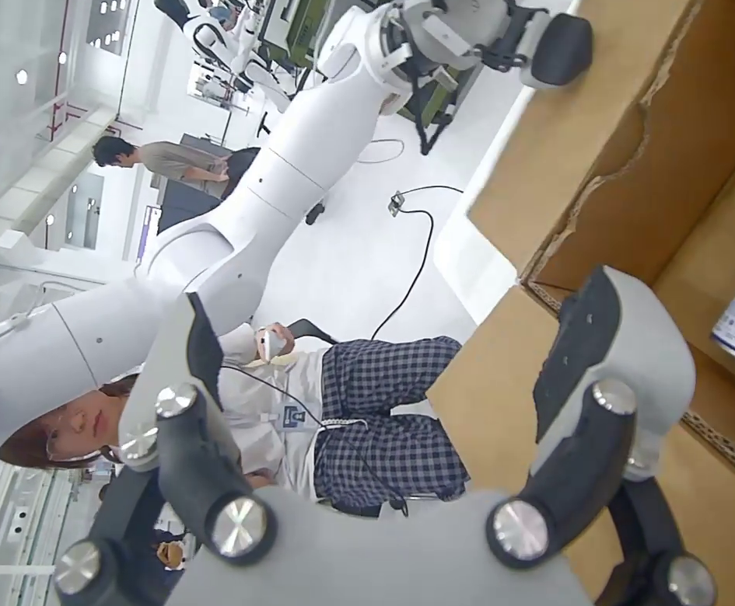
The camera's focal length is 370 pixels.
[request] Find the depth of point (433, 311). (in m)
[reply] roughly 1.570 m
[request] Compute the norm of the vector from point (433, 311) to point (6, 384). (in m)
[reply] roughly 1.362 m
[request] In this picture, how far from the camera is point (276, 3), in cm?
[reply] roughly 146.7 cm
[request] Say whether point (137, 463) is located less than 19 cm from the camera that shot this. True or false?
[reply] true
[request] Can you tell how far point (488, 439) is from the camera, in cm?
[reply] roughly 25.5 cm
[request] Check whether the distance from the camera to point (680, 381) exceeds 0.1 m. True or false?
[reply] false
